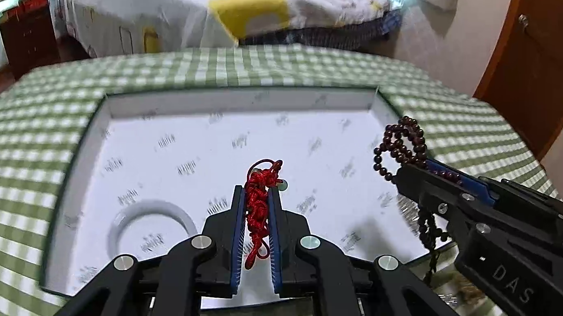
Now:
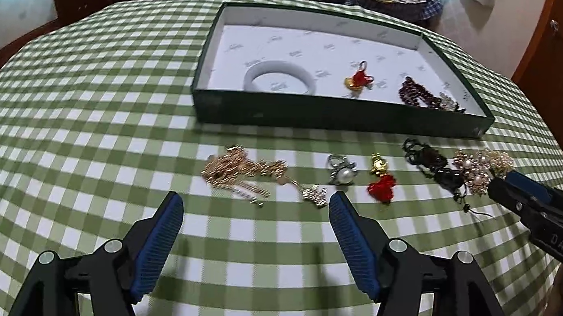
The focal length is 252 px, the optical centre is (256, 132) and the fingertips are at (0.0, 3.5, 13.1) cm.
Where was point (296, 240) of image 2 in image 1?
out of view
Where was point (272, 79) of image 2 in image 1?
[145, 229]
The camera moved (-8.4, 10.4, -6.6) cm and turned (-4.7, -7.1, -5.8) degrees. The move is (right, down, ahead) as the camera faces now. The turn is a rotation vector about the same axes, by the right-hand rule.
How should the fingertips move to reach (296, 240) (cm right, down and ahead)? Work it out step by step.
Same point in image 1: out of view, so can't triangulate
Estimated depth ~ 14.2 cm
Right of the camera ~ 2.4 cm
Down from the camera ~ 6.6 cm
From the fingertips = (right, down, depth) - fingertips = (2.4, 6.6, 14.2) - (0.0, 3.5, 13.1) = (2.4, 3.1, 1.1) cm
Would the fingertips close on that exact spot? no
